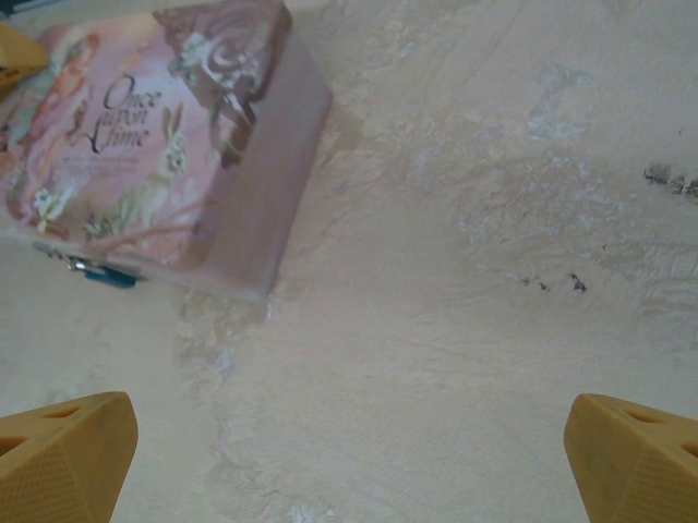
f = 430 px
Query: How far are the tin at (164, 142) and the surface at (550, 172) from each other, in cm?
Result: about 22.5 centimetres
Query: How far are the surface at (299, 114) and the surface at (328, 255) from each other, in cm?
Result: about 9.7 centimetres
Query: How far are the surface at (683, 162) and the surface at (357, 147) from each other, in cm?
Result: about 19.0 centimetres
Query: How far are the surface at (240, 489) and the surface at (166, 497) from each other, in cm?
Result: about 5.4 centimetres
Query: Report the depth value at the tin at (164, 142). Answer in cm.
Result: about 24.8 centimetres
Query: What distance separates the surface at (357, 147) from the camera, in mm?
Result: about 304 millimetres
